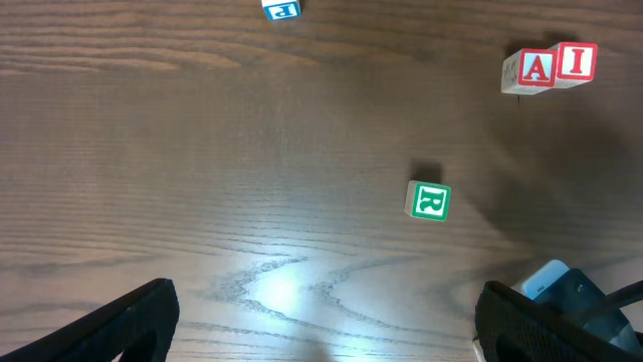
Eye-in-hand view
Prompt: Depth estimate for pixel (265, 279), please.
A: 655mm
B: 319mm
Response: B

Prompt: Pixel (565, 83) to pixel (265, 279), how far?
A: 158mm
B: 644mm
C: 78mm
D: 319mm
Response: D

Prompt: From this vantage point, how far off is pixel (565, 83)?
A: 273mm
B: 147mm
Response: A

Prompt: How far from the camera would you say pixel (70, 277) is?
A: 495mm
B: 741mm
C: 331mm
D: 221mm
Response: C

